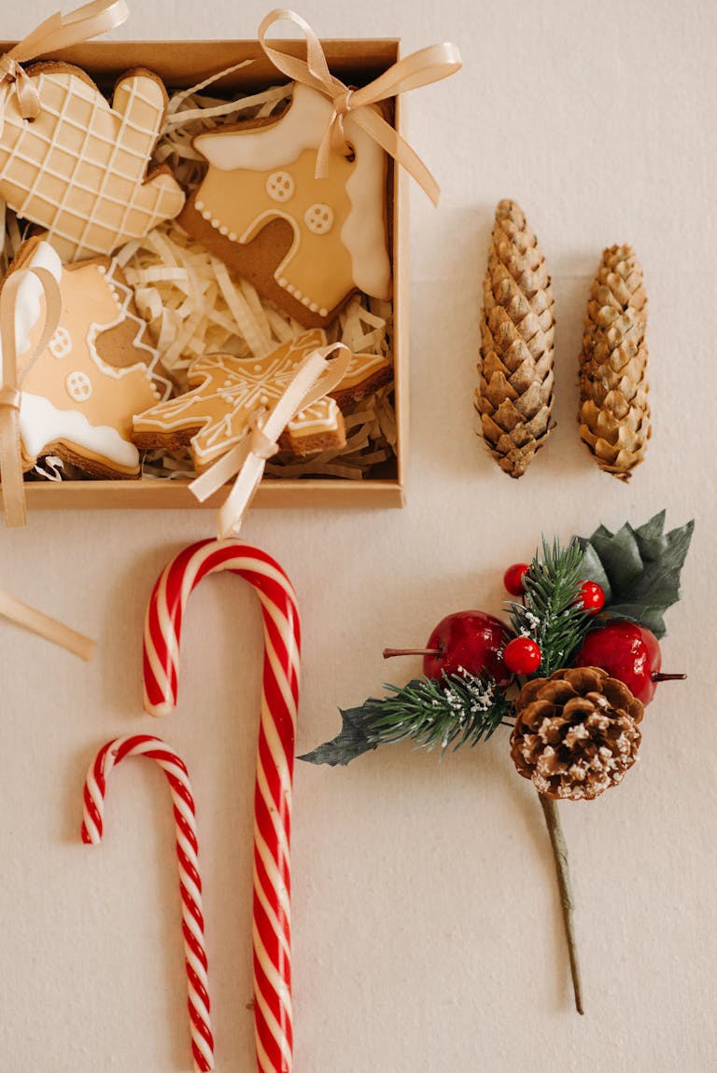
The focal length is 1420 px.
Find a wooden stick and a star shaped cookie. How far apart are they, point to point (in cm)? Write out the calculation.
Wooden stick: at (564, 891), depth ≈ 55.4 cm
Star shaped cookie: at (253, 395), depth ≈ 52.0 cm
Difference in the image plane ≈ 22.4 cm
Depth difference = 55.4 − 52.0 = 3.4 cm
Distance = √(difference in the image plane² + depth difference²) = √(22.4² + 3.4²) = 22.7 cm
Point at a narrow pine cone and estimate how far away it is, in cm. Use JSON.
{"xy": [516, 344], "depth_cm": 53.7}
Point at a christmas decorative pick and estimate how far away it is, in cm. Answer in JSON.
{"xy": [545, 674], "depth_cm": 52.5}
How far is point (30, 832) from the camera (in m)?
0.568
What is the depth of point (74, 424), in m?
0.525
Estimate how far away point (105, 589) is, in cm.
57.1
